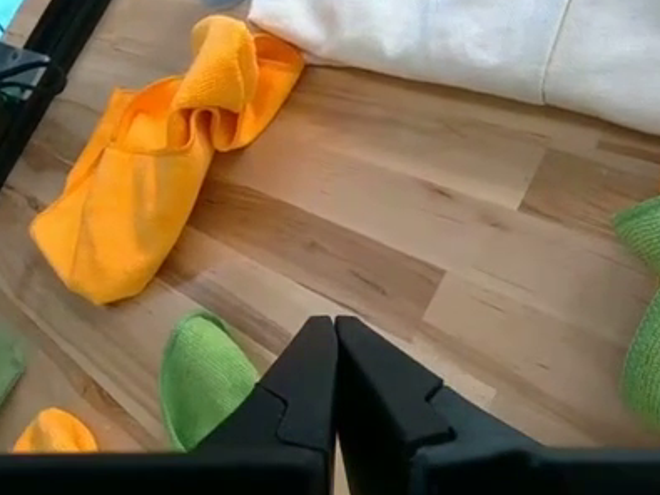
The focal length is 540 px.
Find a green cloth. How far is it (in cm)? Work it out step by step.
Position in the image: (208, 377)
Endpoints: (162, 411), (231, 341)
Size in pixels = sqrt((231 - 162)^2 + (411 - 341)^2) = 98 px
Actual size ≈ 5.9 cm
Distance from the camera = focal length * actual size / size in pixels = 540 * 5.9 / 98 = 32.5 cm
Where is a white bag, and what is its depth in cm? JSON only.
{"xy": [647, 35], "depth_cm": 24.8}
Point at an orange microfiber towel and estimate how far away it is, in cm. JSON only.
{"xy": [107, 228], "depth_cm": 40.3}
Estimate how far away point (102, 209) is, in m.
0.409
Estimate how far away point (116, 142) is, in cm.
41.7
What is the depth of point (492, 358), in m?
0.268
